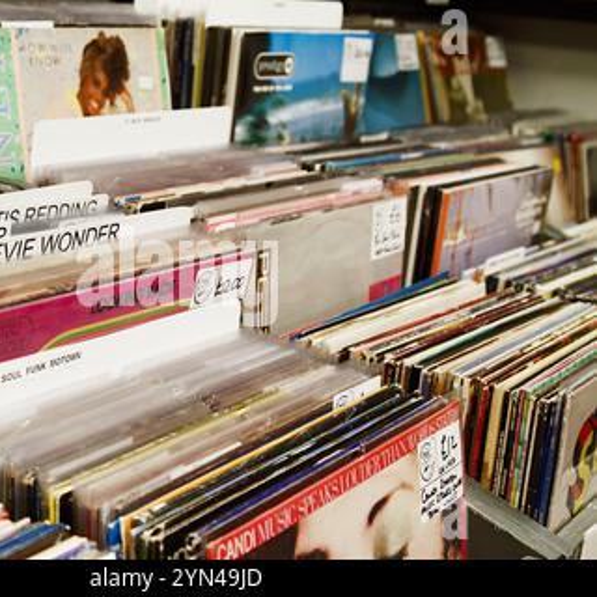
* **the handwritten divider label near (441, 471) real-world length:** 0.11 meters
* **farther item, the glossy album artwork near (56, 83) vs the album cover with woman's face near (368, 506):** the glossy album artwork
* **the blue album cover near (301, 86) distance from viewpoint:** 2.44 meters
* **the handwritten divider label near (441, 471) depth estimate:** 1.59 meters
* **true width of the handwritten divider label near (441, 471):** 0.05 meters
